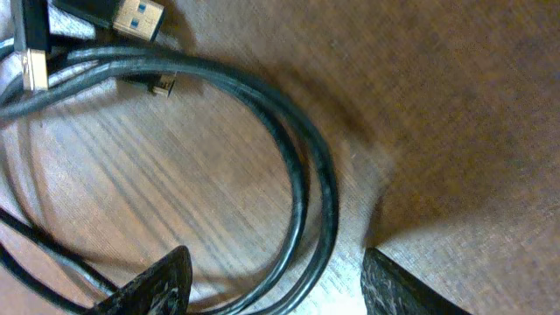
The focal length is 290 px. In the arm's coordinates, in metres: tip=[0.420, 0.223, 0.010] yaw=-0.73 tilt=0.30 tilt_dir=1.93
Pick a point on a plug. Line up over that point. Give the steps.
Plug: at (33, 69)
Going straight down, the gripper lands at: (287, 236)
Gap right in the picture ≈ -0.090 m
Gap up in the picture ≈ 0.062 m
Picture right, in the arm's axes = (cos(yaw), sin(yaw)) = (cos(-0.73), sin(-0.73)) = (0.745, -0.667)
Picture up, in the arm's axes = (-sin(yaw), cos(yaw)) = (0.667, 0.745)
Move = gap right × picture right + gap up × picture up = -0.090 × (0.745, -0.667) + 0.062 × (0.667, 0.745) = (-0.026, 0.106) m
Target = tip + move = (0.420, 0.223) + (-0.026, 0.106) = (0.394, 0.329) m
Distance to move = √((-0.026)² + 0.106²) = 0.109 m
Lined up before the move (within 0.02 m)? 0.109 ≥ 0.02, so no
